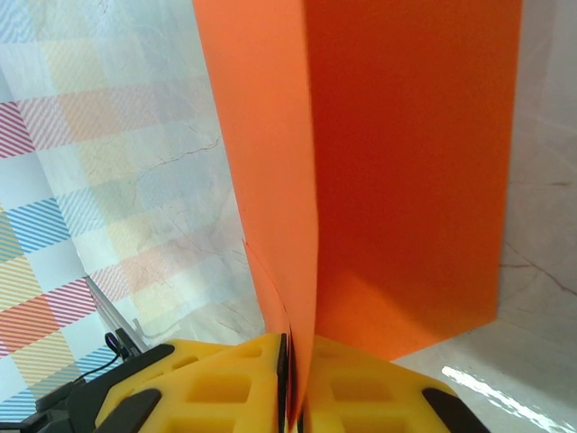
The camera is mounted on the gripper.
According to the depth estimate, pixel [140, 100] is 7.3 inches from the camera.
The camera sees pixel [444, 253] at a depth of 2.9 inches.
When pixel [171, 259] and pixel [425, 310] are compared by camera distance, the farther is pixel [171, 259].
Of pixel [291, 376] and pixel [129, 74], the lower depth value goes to pixel [291, 376].
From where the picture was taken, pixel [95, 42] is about 8.1 inches away.
